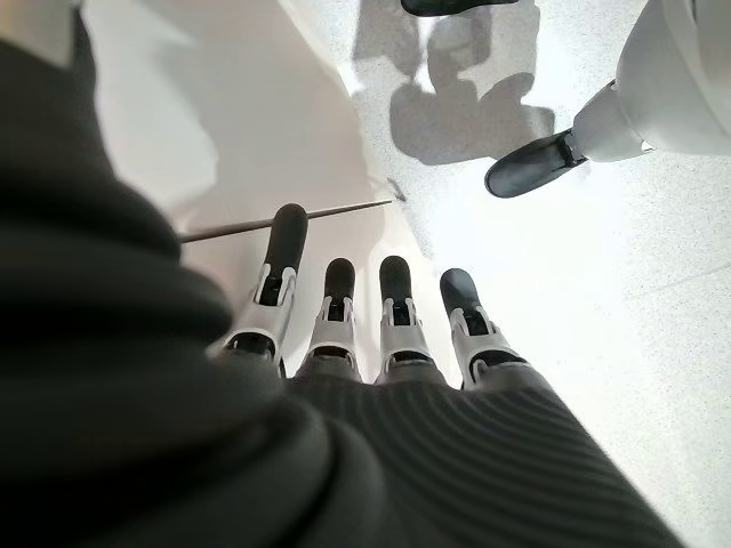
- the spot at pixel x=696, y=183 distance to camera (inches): 17.9
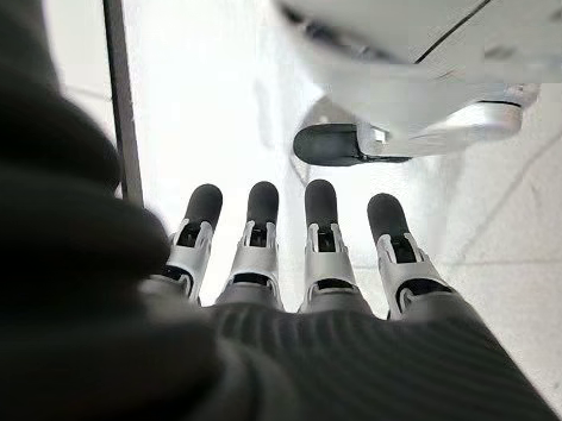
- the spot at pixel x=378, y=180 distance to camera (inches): 22.1
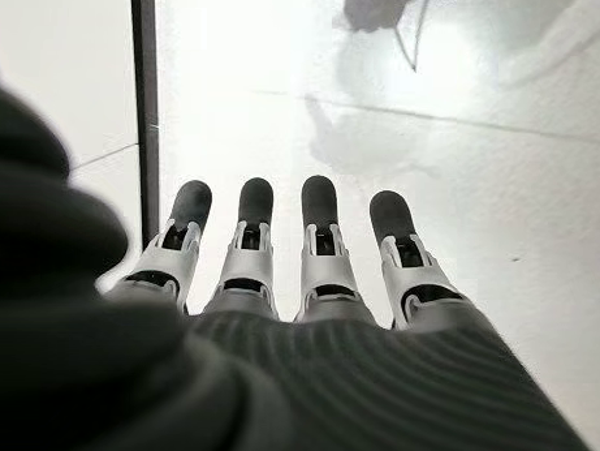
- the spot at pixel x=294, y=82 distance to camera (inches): 23.4
